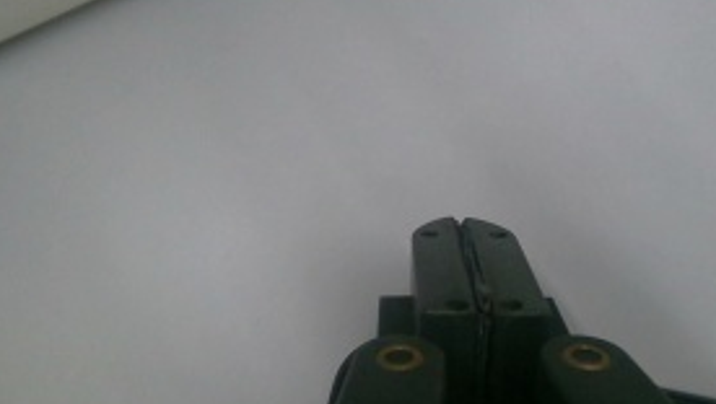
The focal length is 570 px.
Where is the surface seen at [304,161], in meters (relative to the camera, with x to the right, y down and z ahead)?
(-0.012, -0.009, 0.134)

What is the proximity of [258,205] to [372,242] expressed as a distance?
27mm

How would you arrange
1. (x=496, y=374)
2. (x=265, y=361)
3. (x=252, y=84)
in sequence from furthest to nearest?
(x=252, y=84) → (x=265, y=361) → (x=496, y=374)

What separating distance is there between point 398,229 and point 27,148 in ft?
0.29

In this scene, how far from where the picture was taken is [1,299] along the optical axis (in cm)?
12.5

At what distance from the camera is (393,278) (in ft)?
0.40

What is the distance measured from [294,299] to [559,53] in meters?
0.09

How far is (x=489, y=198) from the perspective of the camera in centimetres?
12.8

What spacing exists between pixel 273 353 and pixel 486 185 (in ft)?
0.20

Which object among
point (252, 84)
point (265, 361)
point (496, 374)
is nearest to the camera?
point (496, 374)

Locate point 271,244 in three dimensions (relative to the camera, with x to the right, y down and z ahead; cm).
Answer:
(-1.9, 1.0, 12.6)

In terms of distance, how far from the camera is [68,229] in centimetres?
13.0

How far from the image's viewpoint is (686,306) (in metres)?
0.12

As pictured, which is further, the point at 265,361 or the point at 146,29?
the point at 146,29

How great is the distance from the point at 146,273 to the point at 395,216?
5.5 cm

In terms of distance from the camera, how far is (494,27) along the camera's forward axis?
0.15 m

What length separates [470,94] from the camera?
0.455 ft

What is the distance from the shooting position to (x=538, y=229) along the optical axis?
0.407 ft

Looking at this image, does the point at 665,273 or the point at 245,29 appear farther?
the point at 245,29

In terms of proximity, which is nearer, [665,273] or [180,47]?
[665,273]

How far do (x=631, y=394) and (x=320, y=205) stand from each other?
3.21 inches

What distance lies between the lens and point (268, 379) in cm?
11.5

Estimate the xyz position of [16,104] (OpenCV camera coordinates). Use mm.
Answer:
(-81, -23, 144)
